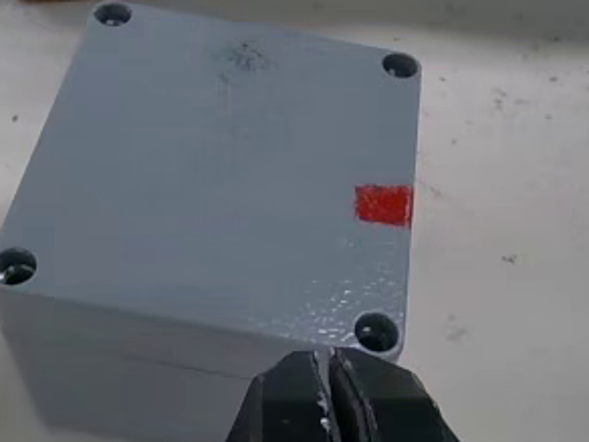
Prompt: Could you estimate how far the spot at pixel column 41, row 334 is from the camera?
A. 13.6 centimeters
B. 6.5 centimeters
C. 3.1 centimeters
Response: A

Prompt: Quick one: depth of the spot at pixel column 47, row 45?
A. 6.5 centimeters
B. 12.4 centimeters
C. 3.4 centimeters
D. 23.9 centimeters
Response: D

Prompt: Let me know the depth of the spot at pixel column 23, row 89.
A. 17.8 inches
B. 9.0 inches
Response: B

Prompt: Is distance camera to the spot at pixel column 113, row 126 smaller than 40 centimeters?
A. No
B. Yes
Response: B

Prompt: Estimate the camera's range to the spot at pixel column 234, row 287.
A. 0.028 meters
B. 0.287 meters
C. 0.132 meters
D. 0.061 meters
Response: C

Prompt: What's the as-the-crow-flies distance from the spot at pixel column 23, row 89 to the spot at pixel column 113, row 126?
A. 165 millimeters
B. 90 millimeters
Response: B

